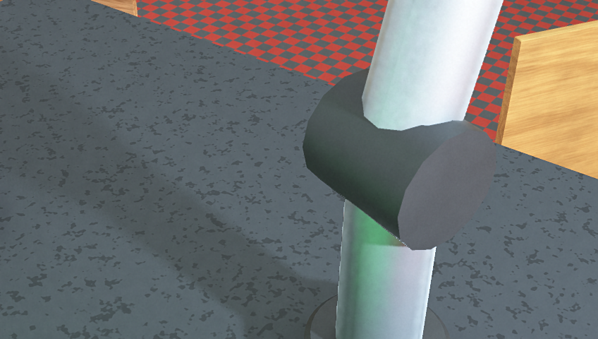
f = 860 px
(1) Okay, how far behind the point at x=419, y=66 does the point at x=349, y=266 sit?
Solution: Around 8.1 centimeters
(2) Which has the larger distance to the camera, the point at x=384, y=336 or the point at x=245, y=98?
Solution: The point at x=245, y=98
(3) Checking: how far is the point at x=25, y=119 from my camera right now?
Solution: Around 84.4 centimeters
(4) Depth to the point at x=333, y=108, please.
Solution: Around 48.1 centimeters
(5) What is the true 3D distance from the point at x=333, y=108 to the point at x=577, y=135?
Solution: Around 80.5 centimeters
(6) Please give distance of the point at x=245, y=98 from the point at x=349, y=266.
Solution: Around 40.1 centimeters
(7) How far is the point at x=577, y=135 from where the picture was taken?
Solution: Around 119.8 centimeters
